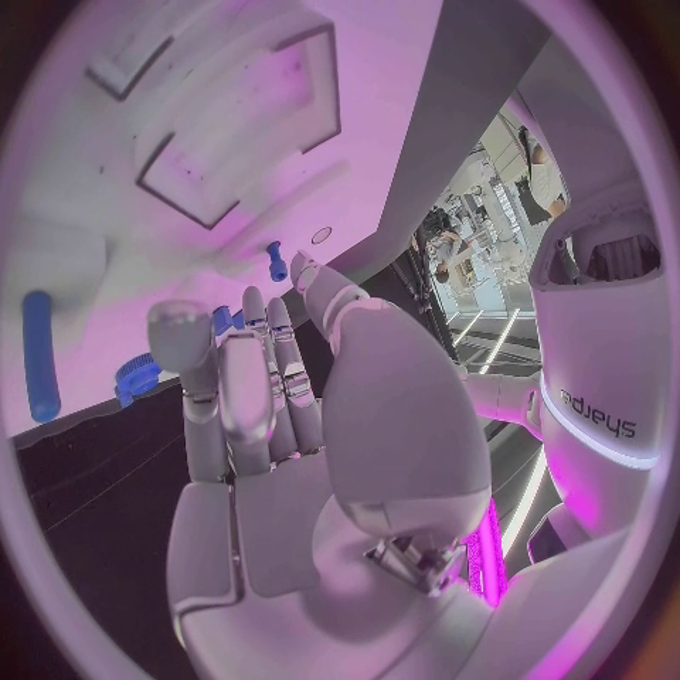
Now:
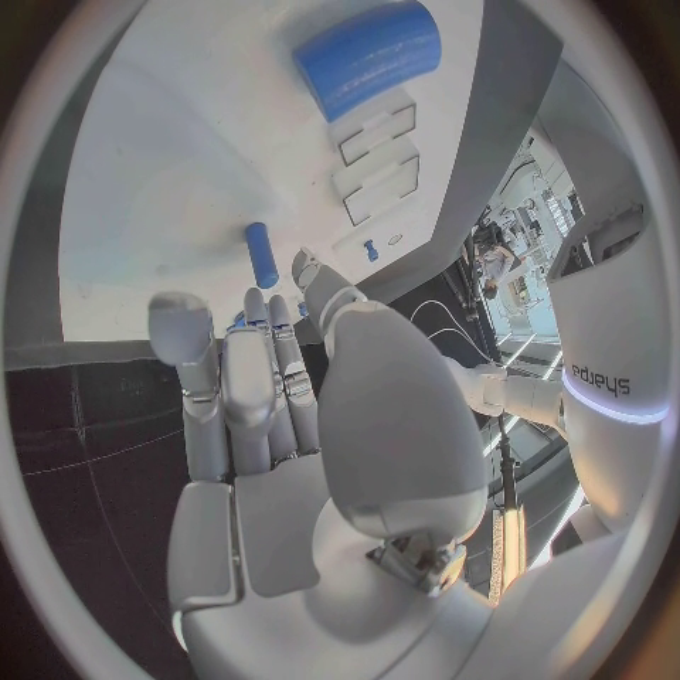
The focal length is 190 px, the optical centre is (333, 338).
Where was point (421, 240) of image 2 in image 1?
[365, 232]
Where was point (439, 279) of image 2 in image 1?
[388, 272]
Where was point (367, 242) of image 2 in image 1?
[270, 246]
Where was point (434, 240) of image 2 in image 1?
[380, 230]
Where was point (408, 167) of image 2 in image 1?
[313, 73]
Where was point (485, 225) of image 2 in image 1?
[432, 212]
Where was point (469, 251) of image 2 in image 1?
[420, 240]
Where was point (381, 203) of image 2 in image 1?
[262, 171]
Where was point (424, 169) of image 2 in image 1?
[361, 107]
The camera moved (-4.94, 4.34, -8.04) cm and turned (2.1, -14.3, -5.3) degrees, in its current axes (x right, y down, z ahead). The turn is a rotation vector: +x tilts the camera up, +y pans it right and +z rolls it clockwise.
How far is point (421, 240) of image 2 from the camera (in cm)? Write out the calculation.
In image 1: (365, 232)
Lens distortion: too large to triangulate
Depth by eye ≈ 30.1 cm
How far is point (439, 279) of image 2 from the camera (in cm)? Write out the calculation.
In image 1: (388, 272)
Lens distortion: too large to triangulate
Depth by eye ≈ 71.1 cm
